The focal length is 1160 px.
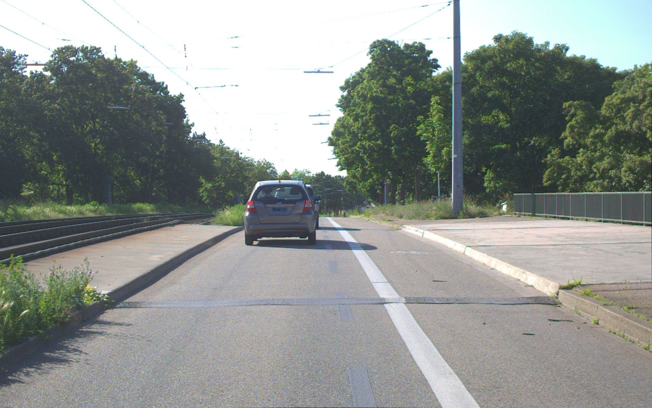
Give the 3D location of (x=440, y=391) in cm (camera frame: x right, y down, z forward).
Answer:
(84, 137, 840)

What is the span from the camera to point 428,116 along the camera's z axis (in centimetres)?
6780

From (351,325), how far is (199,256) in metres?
10.8

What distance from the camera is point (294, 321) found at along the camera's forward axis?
40.7 feet

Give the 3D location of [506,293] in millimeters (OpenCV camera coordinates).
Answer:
(2435, 1240, 15546)

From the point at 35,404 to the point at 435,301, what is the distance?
24.0ft

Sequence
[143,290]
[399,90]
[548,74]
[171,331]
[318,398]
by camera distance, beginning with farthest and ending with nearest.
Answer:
[399,90] > [548,74] > [143,290] > [171,331] > [318,398]

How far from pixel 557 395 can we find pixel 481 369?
3.69 feet

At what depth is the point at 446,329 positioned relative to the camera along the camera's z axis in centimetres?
1191

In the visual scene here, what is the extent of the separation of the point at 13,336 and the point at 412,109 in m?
59.5

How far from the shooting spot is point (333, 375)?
9205 mm

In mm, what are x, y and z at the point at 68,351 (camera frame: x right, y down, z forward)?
(-2249, 1323, 10234)

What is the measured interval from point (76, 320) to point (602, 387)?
512cm

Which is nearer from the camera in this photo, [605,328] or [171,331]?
[171,331]

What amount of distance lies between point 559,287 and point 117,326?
6.10 meters

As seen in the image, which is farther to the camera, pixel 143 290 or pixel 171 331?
pixel 143 290

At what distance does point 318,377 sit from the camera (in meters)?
8.99

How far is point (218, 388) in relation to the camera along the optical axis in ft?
27.6

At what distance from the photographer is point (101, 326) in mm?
12006

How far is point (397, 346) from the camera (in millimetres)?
10664

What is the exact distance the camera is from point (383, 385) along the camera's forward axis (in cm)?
870

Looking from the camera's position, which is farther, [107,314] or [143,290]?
[143,290]

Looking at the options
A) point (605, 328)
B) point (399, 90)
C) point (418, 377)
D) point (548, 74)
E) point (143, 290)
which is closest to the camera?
point (418, 377)
